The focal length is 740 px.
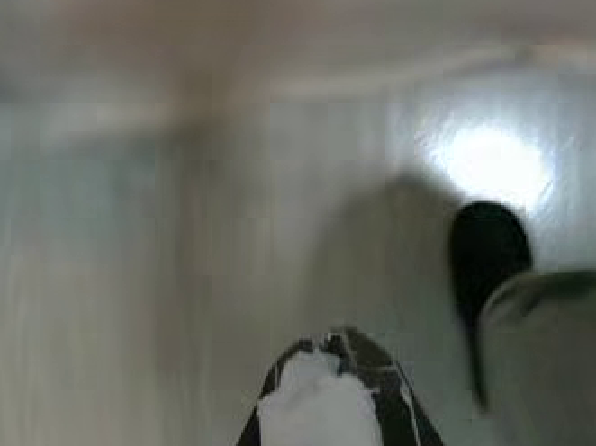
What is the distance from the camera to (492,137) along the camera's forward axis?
0.595 m

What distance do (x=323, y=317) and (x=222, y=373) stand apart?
100mm

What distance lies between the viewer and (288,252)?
2.018ft

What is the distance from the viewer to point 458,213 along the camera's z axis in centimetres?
60.5

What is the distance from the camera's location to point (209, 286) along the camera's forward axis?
24.44 inches

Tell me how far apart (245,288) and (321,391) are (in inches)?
21.34

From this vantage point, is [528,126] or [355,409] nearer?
[355,409]

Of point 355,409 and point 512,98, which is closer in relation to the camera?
point 355,409

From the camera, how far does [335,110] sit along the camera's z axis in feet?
1.979

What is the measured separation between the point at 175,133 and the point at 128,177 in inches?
2.14

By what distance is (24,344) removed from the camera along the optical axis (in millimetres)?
650

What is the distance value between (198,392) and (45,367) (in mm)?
143

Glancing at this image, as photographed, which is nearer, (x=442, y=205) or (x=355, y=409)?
(x=355, y=409)

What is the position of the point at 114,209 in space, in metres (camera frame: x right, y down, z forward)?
(-0.156, -0.011, 0.621)

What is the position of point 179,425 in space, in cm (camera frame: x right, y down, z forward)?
(-10.6, 18.1, 64.8)

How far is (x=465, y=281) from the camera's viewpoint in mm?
579

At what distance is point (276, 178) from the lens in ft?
2.002

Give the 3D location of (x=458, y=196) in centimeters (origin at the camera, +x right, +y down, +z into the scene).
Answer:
(13.0, -2.1, 60.3)

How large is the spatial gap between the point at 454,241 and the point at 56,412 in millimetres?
385

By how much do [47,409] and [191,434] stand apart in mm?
135

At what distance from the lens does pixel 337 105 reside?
60.3 cm
